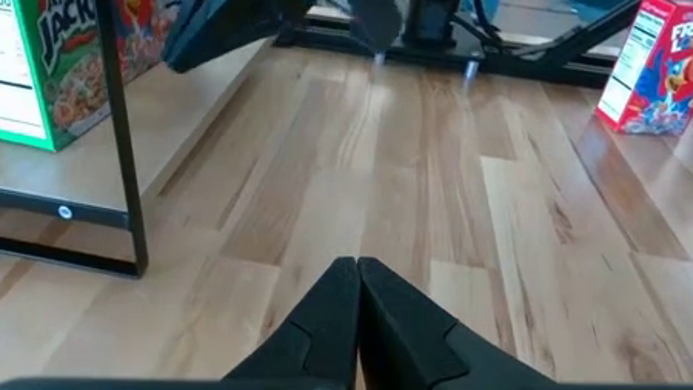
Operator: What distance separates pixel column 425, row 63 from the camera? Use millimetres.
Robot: Around 590 millimetres.
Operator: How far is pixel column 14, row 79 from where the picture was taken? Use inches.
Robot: I'd say 9.9 inches.
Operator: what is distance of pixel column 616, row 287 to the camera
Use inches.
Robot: Approximately 12.4 inches.
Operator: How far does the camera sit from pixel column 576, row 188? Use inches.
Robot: About 15.9 inches.
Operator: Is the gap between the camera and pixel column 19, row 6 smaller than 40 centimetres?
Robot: Yes
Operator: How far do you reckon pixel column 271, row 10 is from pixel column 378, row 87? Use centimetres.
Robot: About 26.5 centimetres apart.
